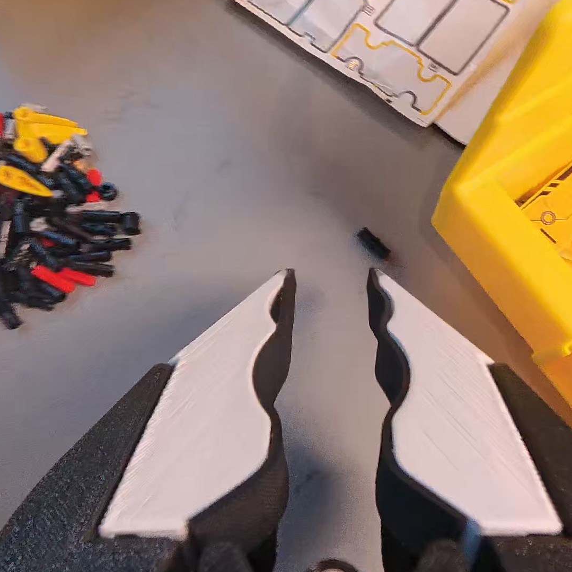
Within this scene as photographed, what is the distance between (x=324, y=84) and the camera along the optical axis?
0.217 m

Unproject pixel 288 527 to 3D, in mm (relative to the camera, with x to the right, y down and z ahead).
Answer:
(2, 91, 154)

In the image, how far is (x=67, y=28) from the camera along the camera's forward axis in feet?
0.789

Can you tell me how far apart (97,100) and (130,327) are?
115 millimetres

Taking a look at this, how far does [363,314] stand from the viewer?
7.01 inches

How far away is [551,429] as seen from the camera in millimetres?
71

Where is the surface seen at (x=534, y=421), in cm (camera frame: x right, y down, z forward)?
(4.7, 2.6, 7.3)

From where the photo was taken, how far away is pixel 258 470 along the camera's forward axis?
6.9 cm

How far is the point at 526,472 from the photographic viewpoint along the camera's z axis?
0.209ft

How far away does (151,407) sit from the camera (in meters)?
0.085

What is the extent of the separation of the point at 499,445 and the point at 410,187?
0.482 feet

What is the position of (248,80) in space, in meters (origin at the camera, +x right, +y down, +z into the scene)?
(-0.015, -0.099, 0.222)

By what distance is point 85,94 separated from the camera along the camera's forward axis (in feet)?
0.744

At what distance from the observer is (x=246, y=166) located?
0.206 m
